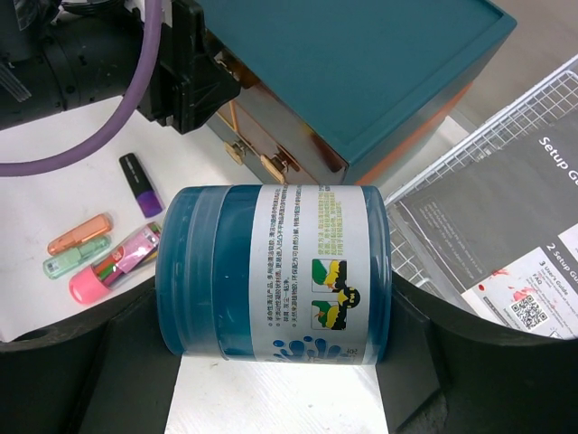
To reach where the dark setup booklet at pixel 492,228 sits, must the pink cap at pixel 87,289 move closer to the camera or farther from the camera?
closer
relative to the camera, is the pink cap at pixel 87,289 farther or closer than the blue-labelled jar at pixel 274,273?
farther
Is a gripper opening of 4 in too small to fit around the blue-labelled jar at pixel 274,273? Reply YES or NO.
NO
